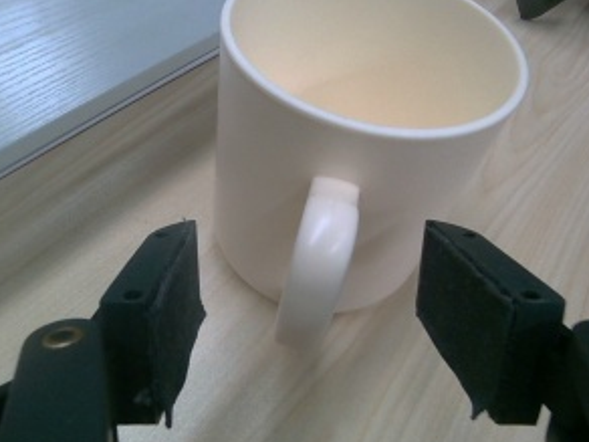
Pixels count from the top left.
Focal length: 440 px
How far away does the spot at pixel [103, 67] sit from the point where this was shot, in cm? 21.0cm
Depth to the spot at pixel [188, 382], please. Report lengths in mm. 143mm
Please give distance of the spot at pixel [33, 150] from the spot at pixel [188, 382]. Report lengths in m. 0.123m
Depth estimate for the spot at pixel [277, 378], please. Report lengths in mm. 148mm
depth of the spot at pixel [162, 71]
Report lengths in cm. 22.3cm
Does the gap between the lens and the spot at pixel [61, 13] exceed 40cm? No
